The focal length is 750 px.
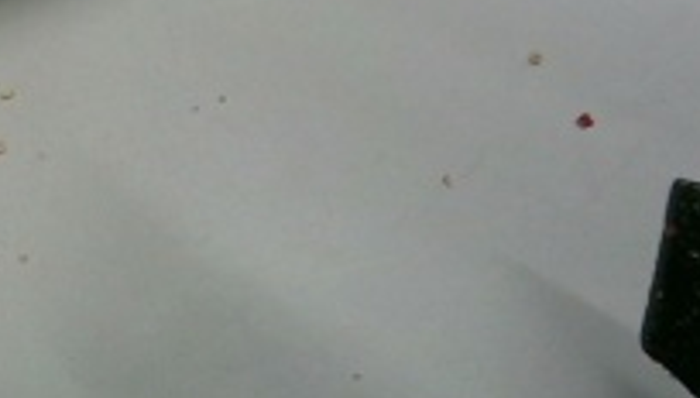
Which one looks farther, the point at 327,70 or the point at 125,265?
the point at 327,70

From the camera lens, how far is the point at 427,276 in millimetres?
122

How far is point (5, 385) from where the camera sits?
0.369 feet

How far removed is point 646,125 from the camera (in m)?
0.136

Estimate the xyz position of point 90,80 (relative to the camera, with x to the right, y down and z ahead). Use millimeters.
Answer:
(-52, -24, 143)

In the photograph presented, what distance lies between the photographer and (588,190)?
0.425 ft

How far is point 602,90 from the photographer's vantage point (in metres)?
0.140

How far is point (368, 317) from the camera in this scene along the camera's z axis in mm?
119

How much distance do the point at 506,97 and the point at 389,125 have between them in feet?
0.070

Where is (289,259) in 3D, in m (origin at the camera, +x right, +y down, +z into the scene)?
(-0.010, 0.010, 0.123)

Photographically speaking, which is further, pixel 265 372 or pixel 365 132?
pixel 365 132

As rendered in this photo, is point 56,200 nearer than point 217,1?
Yes

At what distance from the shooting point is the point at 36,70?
145 millimetres

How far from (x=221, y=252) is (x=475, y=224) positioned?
4.1 centimetres

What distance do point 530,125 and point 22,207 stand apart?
91 mm

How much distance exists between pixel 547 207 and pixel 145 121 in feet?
0.236

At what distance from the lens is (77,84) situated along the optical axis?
0.142 meters

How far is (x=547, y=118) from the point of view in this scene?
0.137 m

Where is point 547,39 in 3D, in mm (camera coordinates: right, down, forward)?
(36, -30, 146)

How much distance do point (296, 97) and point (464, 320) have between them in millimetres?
50
